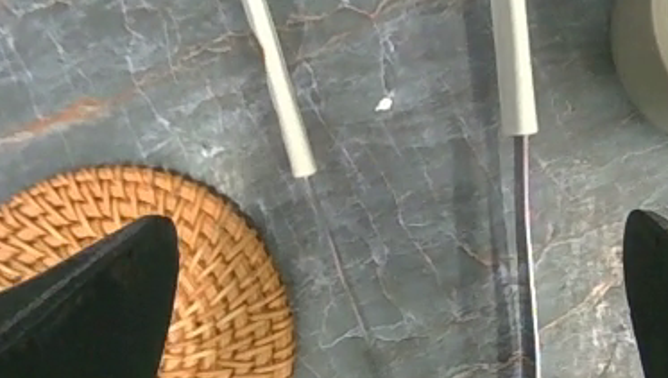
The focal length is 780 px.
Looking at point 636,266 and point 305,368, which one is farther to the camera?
point 305,368

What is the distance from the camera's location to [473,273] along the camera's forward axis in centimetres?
22.1

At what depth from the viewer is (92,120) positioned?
225 millimetres

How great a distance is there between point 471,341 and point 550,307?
0.081ft

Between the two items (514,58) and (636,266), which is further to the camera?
(514,58)

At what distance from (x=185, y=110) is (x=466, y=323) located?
10.0 cm

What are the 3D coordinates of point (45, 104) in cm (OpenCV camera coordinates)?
(-8.1, -2.4, 22.6)

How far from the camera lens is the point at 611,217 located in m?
0.218

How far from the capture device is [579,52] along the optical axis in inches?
8.56

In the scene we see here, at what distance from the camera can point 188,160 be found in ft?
0.736

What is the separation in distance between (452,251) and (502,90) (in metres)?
0.048

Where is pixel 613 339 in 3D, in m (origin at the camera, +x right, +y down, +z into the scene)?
(0.081, 0.043, 0.219)

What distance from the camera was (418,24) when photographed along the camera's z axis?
220 millimetres

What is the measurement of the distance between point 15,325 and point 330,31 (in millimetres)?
143

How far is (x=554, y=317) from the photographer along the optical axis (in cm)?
22.0

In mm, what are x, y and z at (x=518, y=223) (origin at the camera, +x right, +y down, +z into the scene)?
(53, 10, 220)

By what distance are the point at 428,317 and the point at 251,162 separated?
0.220ft

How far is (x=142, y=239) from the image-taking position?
0.134 meters

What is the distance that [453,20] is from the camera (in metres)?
0.219

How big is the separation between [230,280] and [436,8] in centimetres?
9.6

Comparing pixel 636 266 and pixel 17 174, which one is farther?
pixel 17 174
